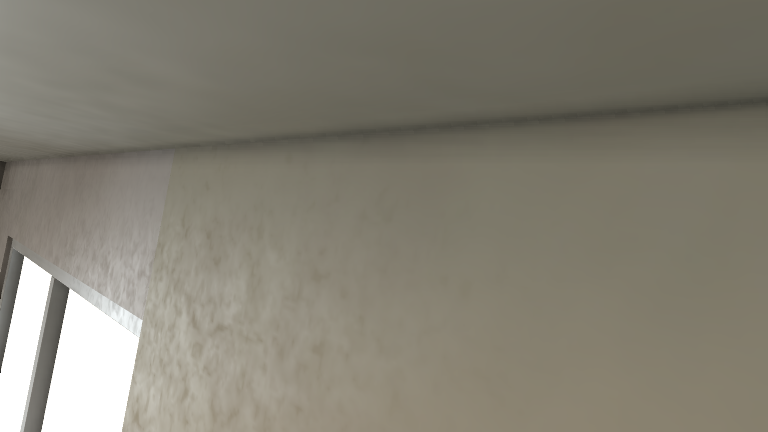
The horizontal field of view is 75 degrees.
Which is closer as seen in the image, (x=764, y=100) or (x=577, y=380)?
(x=764, y=100)

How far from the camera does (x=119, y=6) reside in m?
0.337

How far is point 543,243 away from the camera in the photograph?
0.415m

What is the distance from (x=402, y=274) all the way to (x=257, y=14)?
0.296 meters

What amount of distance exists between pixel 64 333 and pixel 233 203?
124.1 centimetres

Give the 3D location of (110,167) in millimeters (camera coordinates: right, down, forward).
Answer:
(-719, -128, 1324)

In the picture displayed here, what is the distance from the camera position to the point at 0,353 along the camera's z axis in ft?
7.449

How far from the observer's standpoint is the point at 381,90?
0.426 m

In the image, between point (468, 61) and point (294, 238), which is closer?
point (468, 61)

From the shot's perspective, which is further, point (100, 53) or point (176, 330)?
point (176, 330)

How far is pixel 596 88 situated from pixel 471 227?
171 mm

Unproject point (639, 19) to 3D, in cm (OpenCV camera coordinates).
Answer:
(12.6, -9.7, 24.8)

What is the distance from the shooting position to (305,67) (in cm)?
39.9

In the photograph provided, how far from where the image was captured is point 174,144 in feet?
3.169

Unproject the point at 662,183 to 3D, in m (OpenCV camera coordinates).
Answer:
(0.198, -0.023, 0.357)

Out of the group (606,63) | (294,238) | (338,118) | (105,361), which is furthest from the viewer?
(105,361)

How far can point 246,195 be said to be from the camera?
782 mm

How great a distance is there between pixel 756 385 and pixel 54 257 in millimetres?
1822

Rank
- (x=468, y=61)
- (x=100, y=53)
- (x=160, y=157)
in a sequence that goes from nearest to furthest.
(x=468, y=61) → (x=100, y=53) → (x=160, y=157)

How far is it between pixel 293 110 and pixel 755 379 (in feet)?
1.495

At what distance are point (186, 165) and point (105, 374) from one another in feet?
2.340

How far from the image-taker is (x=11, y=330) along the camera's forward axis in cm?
227.9

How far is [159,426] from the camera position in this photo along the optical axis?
2.859ft
